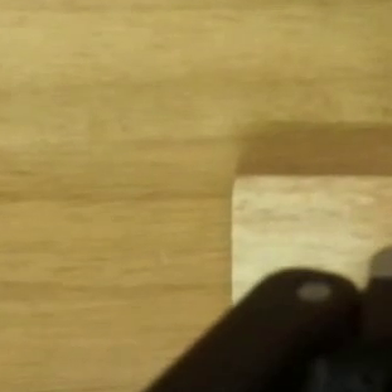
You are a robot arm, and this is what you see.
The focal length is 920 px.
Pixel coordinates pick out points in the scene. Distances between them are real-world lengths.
- How far is it from point [226, 238] over to point [327, 15]? A rough figure will do.
- 5 cm
- Tell me the distance from the camera to point [4, 333]. A rough figure will do.
- 21 cm
- Could you estimate how far point [245, 91] is from the camera? A rough figure will do.
- 19 cm
